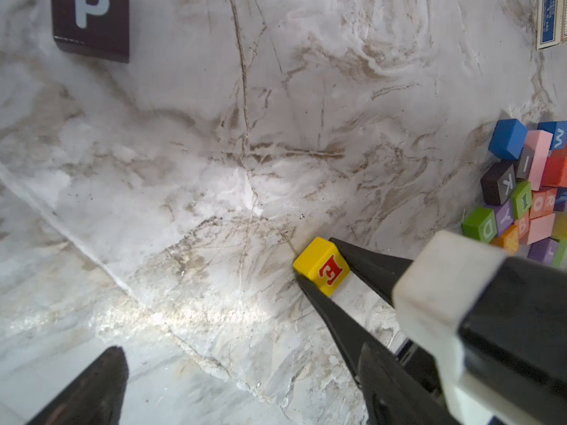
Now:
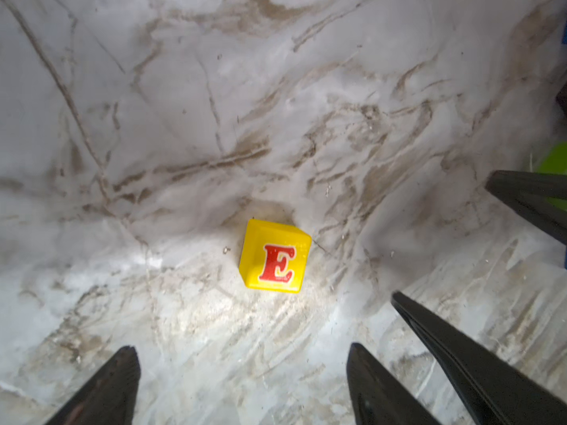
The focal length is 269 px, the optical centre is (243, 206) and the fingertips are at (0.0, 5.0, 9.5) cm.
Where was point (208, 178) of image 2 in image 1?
[306, 161]
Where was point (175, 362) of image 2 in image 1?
[246, 294]
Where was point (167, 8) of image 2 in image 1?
[316, 44]
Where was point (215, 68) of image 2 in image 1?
[330, 92]
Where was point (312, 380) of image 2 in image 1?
[324, 332]
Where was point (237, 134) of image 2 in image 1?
[329, 138]
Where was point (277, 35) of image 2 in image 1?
[366, 86]
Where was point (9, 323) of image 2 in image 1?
[144, 228]
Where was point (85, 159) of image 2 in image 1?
[240, 120]
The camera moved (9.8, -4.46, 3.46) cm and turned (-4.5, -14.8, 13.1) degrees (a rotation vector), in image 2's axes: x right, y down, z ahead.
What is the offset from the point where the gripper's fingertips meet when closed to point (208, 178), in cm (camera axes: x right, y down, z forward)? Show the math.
In image 1: (306, 161)
Lens distortion: small
With the camera's turn undone = (306, 161) rotated by (4.5, 14.8, -13.1) degrees = (371, 110)
Parallax in x = 371 − 208 = 163 px
Pixels from centre = 371 − 243 = 128 px
Depth = (focal length × move right − pixels from centre × move ahead) / parallax = (269 × 9.8 − 128 × 3.46) / 163 = (2636.2 − 442.88) / 163 = 2193.32 / 163 = 13.5 cm
Right of the camera = (x − centre x) × depth / focal length = (208 − 243) × 13.5 / 269 = -1.8 cm
Down from the camera = (y − centre y) × depth / focal length = (178 − 206) × 13.5 / 269 = -1.4 cm
From the fingertips = (right, down, depth) − fingertips = (-1.8, -1.4, 13.5) − (0.0, 5.0, 9.5) = (-1.8, -6.4, 4.0) cm
Is that point where the fingertips would close? no
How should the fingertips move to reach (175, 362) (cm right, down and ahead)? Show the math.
In image 1: (246, 294)
Lens distortion: small
With the camera's turn undone = (246, 294) rotated by (4.5, 14.8, -13.1) degrees = (334, 264)
Parallax in x = 334 − 175 = 159 px
Pixels from centre = 334 − 243 = 91 px
Depth = (focal length × move right − pixels from centre × move ahead) / parallax = (269 × 9.8 − 91 × 3.46) / 159 = (2636.2 − 314.86) / 159 = 2321.34 / 159 = 14.6 cm
Right of the camera ≈ -3.7 cm
Down from the camera ≈ 7.9 cm
From the fingertips = (right, down, depth) − fingertips = (-3.7, 7.9, 14.6) − (0.0, 5.0, 9.5) = (-3.7, 2.9, 5.1) cm
Is that point where the fingertips would close? no
